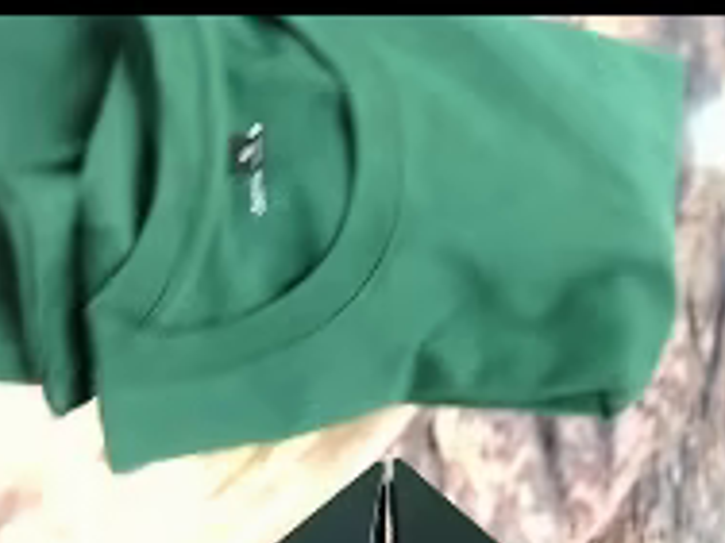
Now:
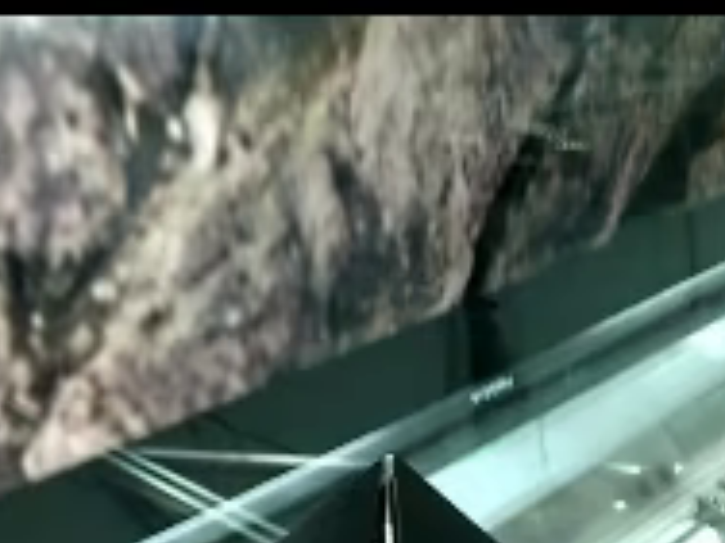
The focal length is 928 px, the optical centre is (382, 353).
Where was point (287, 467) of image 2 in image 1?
out of view
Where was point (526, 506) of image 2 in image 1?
out of view
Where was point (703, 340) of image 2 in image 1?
out of view
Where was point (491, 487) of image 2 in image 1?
out of view
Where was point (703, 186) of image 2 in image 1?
out of view
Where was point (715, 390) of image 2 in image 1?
out of view
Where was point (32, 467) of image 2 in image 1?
out of view
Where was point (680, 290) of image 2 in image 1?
out of view
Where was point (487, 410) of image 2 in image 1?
out of view
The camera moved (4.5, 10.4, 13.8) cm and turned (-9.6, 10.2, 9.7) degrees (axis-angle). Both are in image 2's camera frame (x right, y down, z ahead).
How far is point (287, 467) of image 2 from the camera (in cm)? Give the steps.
In image 1: out of view, so can't triangulate
Depth by eye ≈ 40.8 cm
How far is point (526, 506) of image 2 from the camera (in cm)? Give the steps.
In image 1: out of view, so can't triangulate
Depth by eye ≈ 48.4 cm
